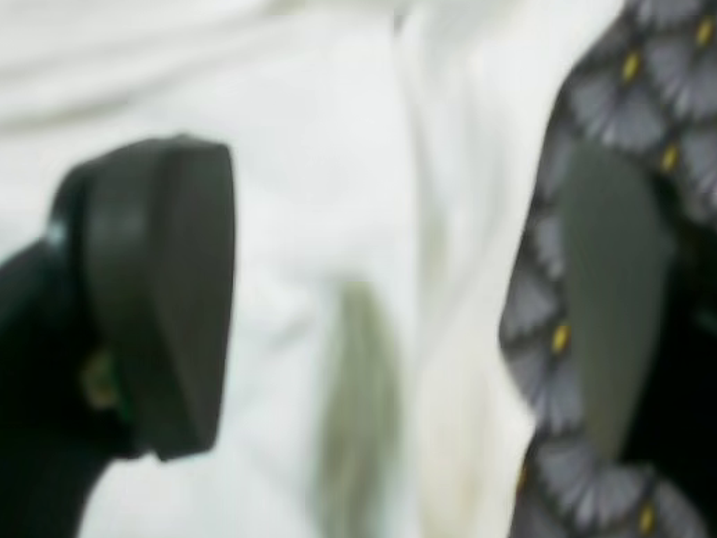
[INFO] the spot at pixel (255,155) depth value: 17.7 cm.
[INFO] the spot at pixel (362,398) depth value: 18.7 cm.
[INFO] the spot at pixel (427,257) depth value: 18.9 cm.
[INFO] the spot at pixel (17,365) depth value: 7.8 cm.
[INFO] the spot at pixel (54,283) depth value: 8.2 cm.
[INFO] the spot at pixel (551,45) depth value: 19.5 cm.
